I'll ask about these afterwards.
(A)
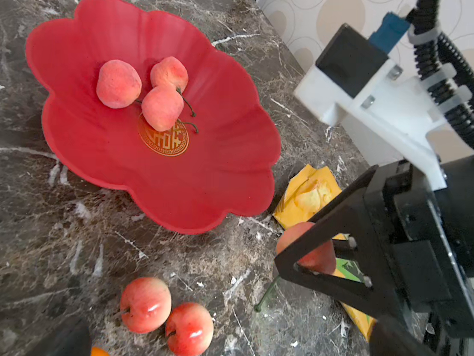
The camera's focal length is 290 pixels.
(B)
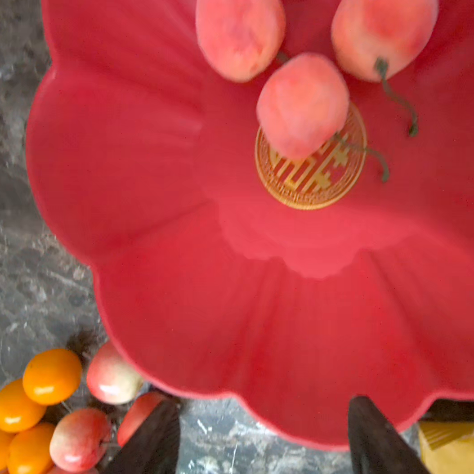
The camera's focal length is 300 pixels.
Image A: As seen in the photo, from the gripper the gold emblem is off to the left.
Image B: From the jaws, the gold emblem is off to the right as seen in the photo.
